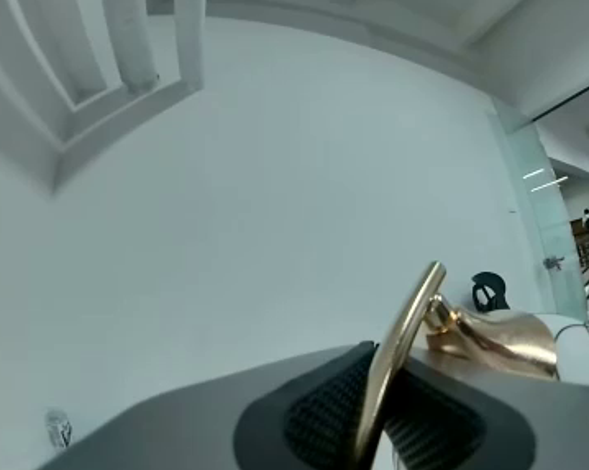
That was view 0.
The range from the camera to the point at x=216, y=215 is 0.830 m.
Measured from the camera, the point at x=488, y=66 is 1.754 m away.
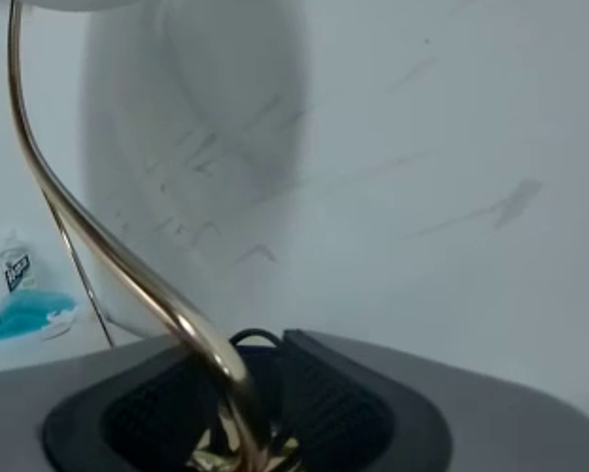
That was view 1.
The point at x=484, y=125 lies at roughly 0.096 m from the camera.
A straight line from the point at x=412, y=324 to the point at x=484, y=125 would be 0.090 m long.
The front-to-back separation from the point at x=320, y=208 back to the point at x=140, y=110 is 0.063 m.
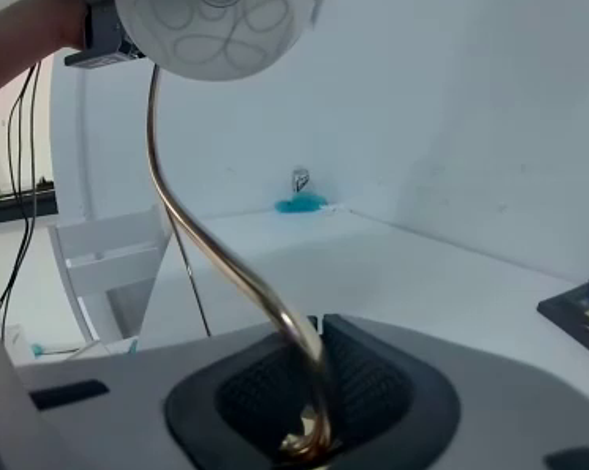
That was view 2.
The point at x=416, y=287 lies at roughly 0.334 m from the camera.
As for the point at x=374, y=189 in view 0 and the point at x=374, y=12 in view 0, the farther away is the point at x=374, y=12 in view 0.
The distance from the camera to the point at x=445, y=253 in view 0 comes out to 0.984 m.
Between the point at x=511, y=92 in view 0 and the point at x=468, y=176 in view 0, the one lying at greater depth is the point at x=511, y=92 in view 0.
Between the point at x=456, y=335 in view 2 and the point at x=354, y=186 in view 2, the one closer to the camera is the point at x=456, y=335 in view 2.
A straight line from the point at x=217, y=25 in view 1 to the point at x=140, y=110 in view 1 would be 0.111 m long.
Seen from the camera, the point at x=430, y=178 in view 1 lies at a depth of 0.112 m.
